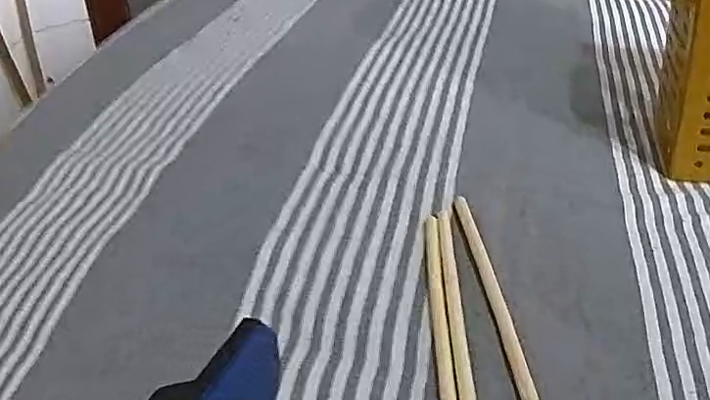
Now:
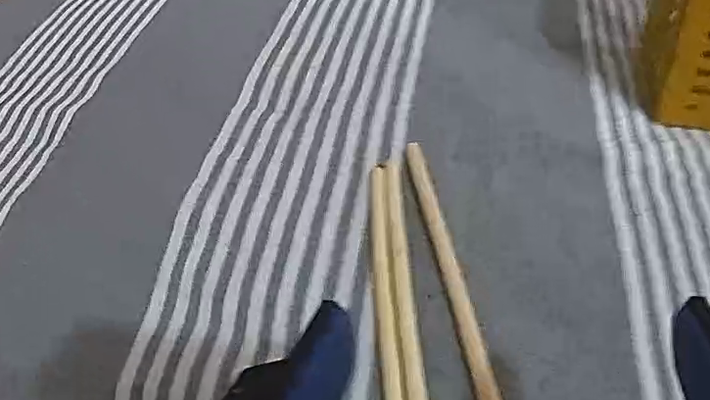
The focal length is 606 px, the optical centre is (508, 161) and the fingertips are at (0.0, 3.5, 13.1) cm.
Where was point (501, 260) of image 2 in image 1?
[538, 289]
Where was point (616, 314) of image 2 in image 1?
[636, 330]
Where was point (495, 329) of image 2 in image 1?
[533, 341]
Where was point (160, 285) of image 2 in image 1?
[244, 309]
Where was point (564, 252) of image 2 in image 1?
[591, 283]
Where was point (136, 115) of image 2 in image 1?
[218, 173]
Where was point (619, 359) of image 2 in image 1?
[638, 365]
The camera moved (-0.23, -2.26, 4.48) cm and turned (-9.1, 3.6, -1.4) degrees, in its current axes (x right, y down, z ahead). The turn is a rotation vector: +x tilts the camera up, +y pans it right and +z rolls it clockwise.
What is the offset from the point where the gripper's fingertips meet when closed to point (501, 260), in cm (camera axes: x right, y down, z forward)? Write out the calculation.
In image 1: (538, 289)
Lens distortion: small
Without the rotation = (538, 289) rotated by (9.1, -3.6, 1.4) degrees = (498, 191)
Shift in y = 191 − 260 = -69 px
Pixels from centre = 191 − 161 = 30 px
Depth = (focal length × move down − pixels from centre × move ahead) ÷ shift = (606 × (-2.26) − 30 × 4.48) ÷ (-69) = (-1369.56 − 134.4) ÷ (-69) = -1503.96 ÷ (-69) = 21.8 cm
Right of the camera = (x − centre x) × depth ÷ focal length = (501 − 508) × 21.8 ÷ 606 = -0.3 cm
Down from the camera = (y − centre y) × depth ÷ focal length = (260 − 161) × 21.8 ÷ 606 = 3.6 cm
Offset = (right, down, depth) − fingertips = (-0.3, 3.6, 21.8) − (0.0, 3.5, 13.1) = (-0.3, 0.1, 8.7) cm
Would the fingertips close on that exact spot? no
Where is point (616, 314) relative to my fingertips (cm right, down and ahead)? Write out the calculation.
In image 1: (636, 330)
Lens distortion: small
Without the rotation = (636, 330) rotated by (9.1, -3.6, 1.4) degrees = (591, 231)
Shift in y = 231 − 314 = -83 px
Pixels from centre = 231 − 161 = 70 px
Depth = (focal length × move down − pixels from centre × move ahead) ÷ shift = (606 × (-2.26) − 70 × 4.48) ÷ (-83) = (-1369.56 − 313.6) ÷ (-83) = -1683.16 ÷ (-83) = 20.3 cm
Right of the camera ≈ 3.7 cm
Down from the camera ≈ 5.3 cm
Offset = (right, down, depth) − fingertips = (3.7, 5.3, 20.3) − (0.0, 3.5, 13.1) = (3.7, 1.8, 7.2) cm
Would the fingertips close on that exact spot? no
